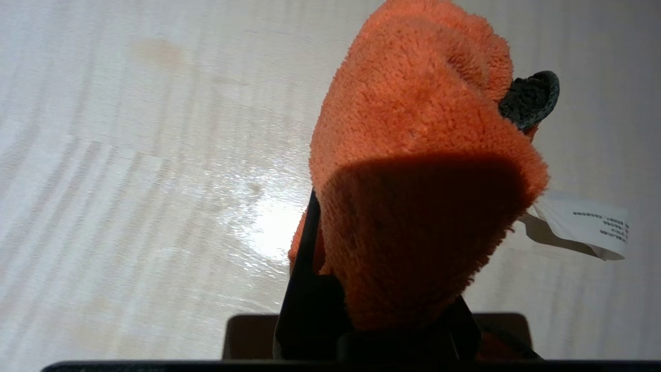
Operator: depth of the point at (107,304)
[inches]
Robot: 4.8 in
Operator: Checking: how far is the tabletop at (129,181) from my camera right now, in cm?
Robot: 12.9 cm
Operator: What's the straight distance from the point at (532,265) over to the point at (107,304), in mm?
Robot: 163 mm
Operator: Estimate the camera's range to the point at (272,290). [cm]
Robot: 12.4 cm
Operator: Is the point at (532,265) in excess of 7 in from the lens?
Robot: No
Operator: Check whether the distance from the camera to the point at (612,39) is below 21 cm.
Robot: Yes
